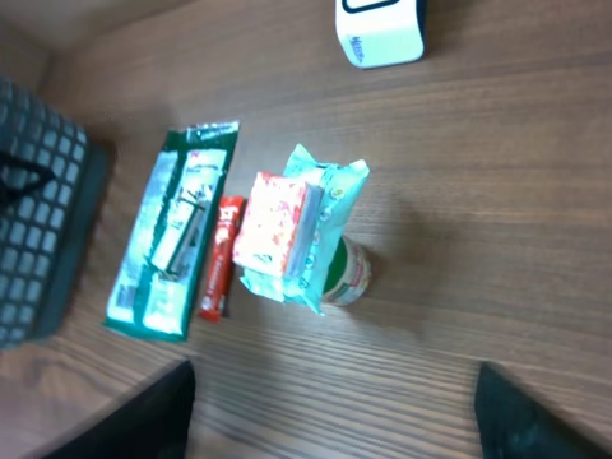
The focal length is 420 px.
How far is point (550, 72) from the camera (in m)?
0.383
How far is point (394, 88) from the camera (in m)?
0.457
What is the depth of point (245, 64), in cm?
58.6
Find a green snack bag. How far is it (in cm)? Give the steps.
Location: (156, 281)
Edge pixels: (142, 337), (196, 126)
Size in pixels = √((196 − 142)² + (337 − 126)²) = 218 px
Actual size ≈ 29.5 cm
Depth = focal length × actual size / size in pixels = 420 × 29.5 / 218 = 56.8 cm
